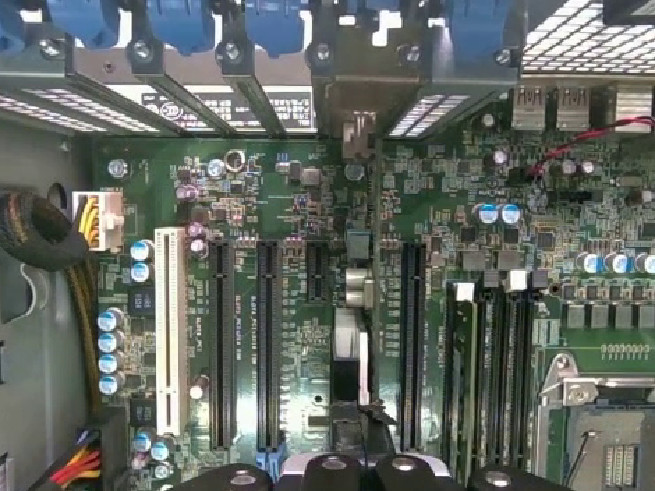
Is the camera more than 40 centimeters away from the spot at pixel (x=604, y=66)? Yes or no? No.
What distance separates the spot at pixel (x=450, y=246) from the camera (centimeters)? Approximately 23.5 centimeters.
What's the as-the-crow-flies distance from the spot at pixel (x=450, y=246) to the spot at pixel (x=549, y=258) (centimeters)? Approximately 4.3 centimeters.
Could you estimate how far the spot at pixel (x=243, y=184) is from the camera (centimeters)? Approximately 23.3 centimeters.
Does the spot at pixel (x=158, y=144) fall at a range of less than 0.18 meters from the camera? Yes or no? No.
